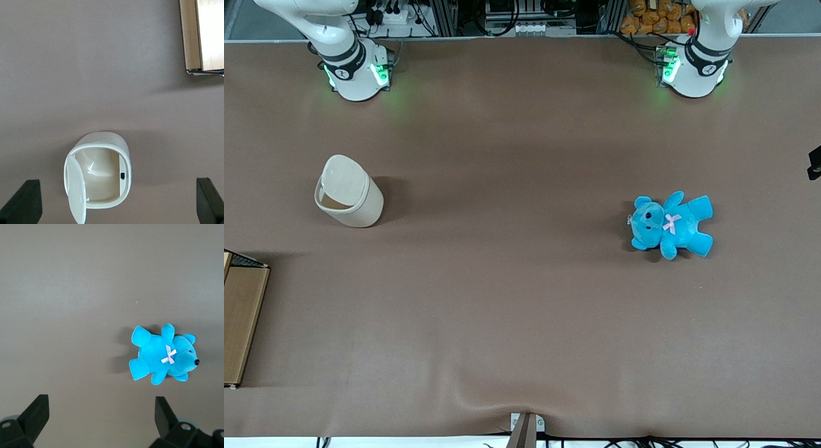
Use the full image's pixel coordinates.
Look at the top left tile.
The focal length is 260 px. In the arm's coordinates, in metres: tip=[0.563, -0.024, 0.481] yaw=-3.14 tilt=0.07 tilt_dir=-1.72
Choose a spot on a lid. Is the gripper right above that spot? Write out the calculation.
Lid: at (74, 192)
Going straight down, the gripper lands at: (133, 95)
Error right in the picture ≈ -0.116 m
Error up in the picture ≈ -0.174 m
Picture right, in the arm's axes = (cos(yaw), sin(yaw)) = (cos(-3.14), sin(-3.14)) = (-1.000, -0.002)
Picture up, in the arm's axes = (-sin(yaw), cos(yaw)) = (0.002, -1.000)
Move = error right × picture right + error up × picture up = -0.116 × (-1.000, -0.002) + (-0.174) × (0.002, -1.000) = (0.116, 0.174) m
New position = tip + move = (0.563, -0.024) + (0.116, 0.174) = (0.679, 0.150) m
Length of the move = √(0.116² + 0.174²) = 0.209 m
Lined up (within 0.02 m)? 0.209 ≥ 0.02, so no
